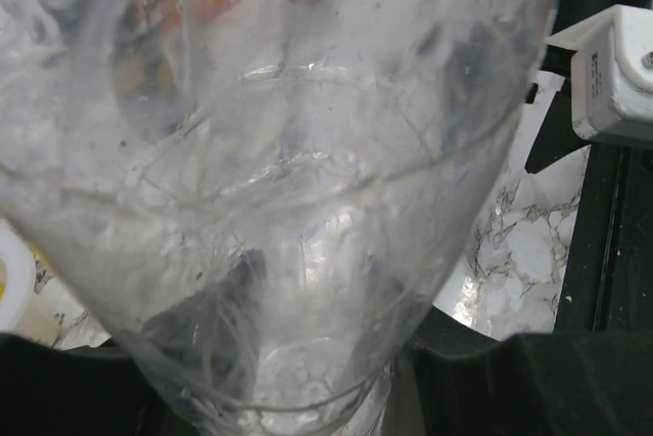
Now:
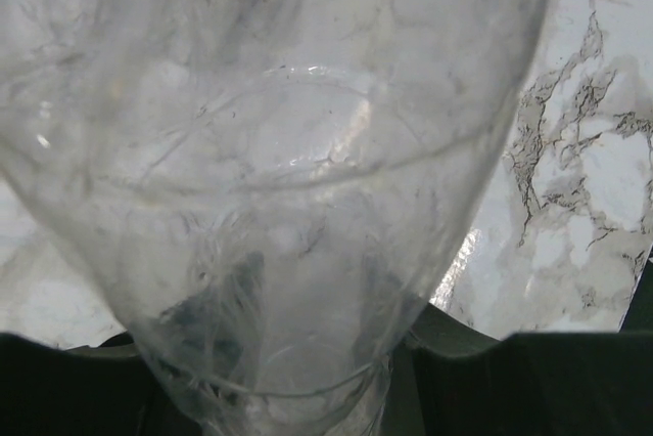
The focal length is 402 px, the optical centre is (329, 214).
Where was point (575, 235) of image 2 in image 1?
[511, 291]
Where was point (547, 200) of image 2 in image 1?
[489, 271]
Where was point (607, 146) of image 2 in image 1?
[522, 229]
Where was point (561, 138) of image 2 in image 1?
[492, 229]
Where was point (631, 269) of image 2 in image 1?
[550, 307]
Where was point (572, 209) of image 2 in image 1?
[506, 274]
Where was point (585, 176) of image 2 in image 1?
[511, 251]
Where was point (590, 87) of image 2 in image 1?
[505, 192]
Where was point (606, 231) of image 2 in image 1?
[530, 285]
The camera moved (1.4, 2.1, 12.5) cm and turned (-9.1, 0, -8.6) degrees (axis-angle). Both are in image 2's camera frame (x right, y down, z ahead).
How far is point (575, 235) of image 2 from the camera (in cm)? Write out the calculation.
In image 1: (511, 291)
Lens distortion: small
With the camera's turn undone = (511, 291) rotated by (9.1, 0, 8.6) degrees = (498, 252)
Shift in x = 498 - 575 = -77 px
Pixels from centre = 498 - 329 = 169 px
Depth = (focal length * move right - pixels from centre * move ahead) / shift = (402 * 1.4 - 169 * 12.5) / (-77) = (562.8 - 2112.5) / (-77) = -1549.7 / (-77) = 20.1 cm
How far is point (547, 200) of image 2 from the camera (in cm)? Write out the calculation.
In image 1: (489, 271)
Lens distortion: small
With the camera's turn undone = (489, 271) rotated by (9.1, 0, 8.6) degrees = (481, 230)
Shift in x = 481 - 547 = -66 px
Pixels from centre = 481 - 329 = 152 px
Depth = (focal length * move right - pixels from centre * move ahead) / shift = (402 * 1.4 - 152 * 12.5) / (-66) = (562.8 - 1900) / (-66) = -1337.2 / (-66) = 20.3 cm
